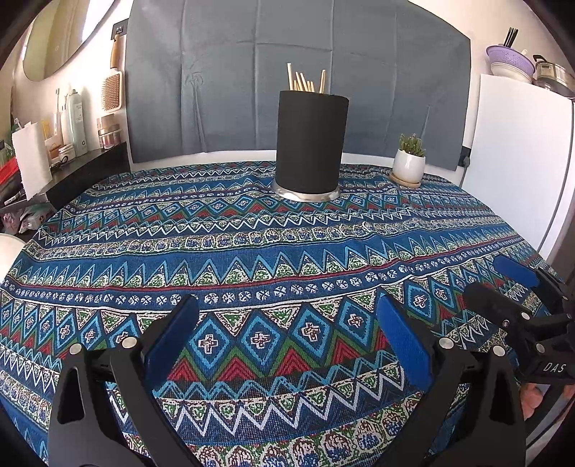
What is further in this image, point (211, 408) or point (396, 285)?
point (396, 285)

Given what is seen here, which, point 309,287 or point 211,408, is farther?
point 309,287

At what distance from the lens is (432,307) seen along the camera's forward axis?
0.553 feet

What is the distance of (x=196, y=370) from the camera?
0.117 meters

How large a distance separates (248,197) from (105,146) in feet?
1.650

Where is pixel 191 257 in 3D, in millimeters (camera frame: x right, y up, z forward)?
(-98, -24, 212)

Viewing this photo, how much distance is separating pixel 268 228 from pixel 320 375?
17.6cm

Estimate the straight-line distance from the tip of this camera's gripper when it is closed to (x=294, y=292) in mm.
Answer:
56

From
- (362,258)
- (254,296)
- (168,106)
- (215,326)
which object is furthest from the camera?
(168,106)

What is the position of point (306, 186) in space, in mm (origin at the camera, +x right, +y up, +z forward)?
(30, 73, 330)

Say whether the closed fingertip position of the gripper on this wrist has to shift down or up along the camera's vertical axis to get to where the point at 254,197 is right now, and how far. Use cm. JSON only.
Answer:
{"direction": "up", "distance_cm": 9.0}

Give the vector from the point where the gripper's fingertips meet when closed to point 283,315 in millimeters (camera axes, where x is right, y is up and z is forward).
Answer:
(-2, -28, 34)

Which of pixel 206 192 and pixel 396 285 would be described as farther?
pixel 206 192

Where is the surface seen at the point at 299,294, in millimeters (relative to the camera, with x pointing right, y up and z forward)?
(11, -51, 184)

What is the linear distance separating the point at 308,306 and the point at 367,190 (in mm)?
303

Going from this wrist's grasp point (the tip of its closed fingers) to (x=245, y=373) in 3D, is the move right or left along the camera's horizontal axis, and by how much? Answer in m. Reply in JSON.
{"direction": "left", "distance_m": 0.026}

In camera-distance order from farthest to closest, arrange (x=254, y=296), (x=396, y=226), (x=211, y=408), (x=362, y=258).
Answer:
1. (x=396, y=226)
2. (x=362, y=258)
3. (x=254, y=296)
4. (x=211, y=408)

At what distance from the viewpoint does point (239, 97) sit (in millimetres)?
493

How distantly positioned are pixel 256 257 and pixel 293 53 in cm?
54.6

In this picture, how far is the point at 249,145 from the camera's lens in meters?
0.577

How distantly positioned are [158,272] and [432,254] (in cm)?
31.8

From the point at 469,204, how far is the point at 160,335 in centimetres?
64.1

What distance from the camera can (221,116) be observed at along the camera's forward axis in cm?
51.6

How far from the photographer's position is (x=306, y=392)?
4.43 inches

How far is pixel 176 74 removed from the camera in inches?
16.61

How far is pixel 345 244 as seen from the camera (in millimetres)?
248

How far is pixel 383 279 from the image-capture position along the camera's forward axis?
0.202 m
